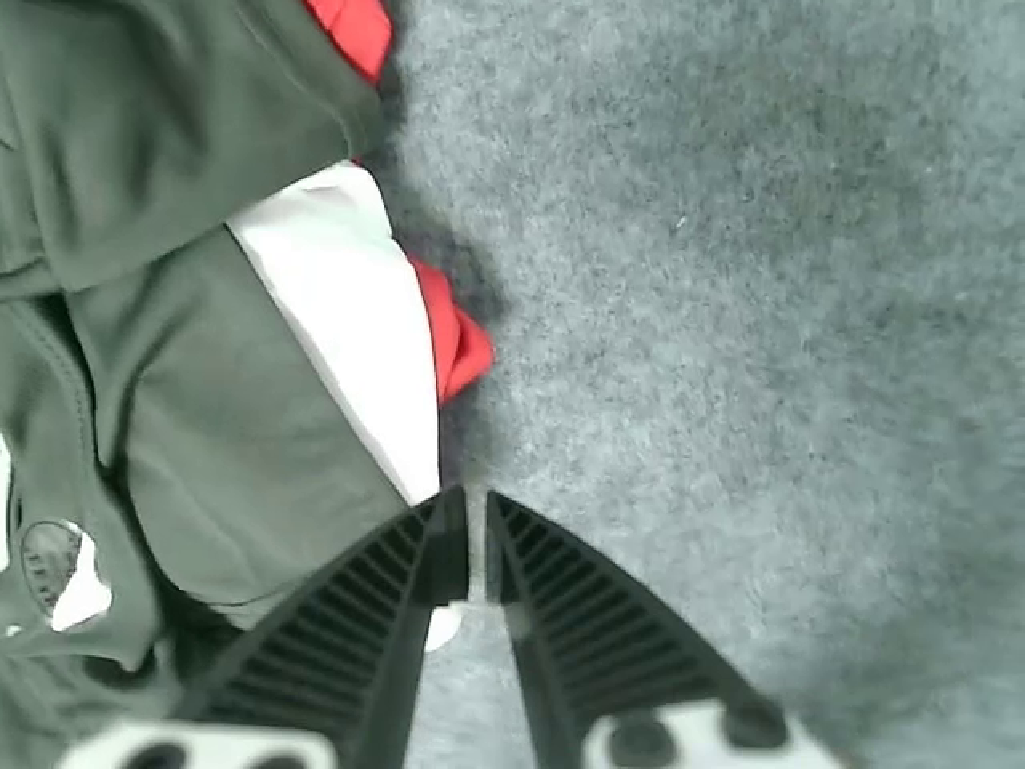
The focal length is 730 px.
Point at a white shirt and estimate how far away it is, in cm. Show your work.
Pixel: (362, 338)
Endpoints: (291, 187), (437, 428)
Apparent span = sqrt((437 - 291)**2 + (428 - 187)**2) = 282 px
True span ~ 6.7 cm
Depth = focal length * true span / apparent span = 730 * 6.7 / 282 = 17.3 cm
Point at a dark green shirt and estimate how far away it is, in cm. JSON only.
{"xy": [209, 433], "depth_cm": 17.3}
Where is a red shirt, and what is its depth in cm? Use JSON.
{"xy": [457, 345], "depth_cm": 18.2}
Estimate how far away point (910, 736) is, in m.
0.229
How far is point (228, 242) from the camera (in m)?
0.165
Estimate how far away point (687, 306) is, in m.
0.198
